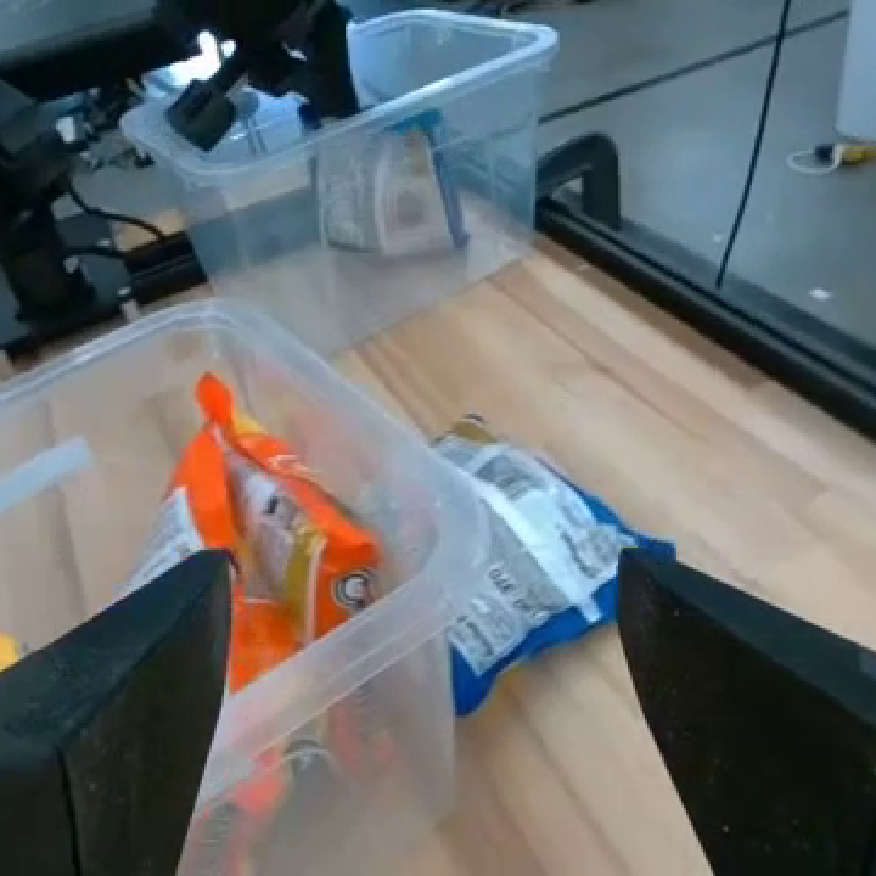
- axial distance tip to the blue packet seen at (546, 592): 19 cm
- axial distance tip to the orange packet seen at (312, 546): 13 cm
- in-plane offset from the gripper axis to the blue packet seen at (546, 592): 7 cm right / 12 cm down
- the orange packet seen at (312, 546) lateral side vs the fingertips: Left
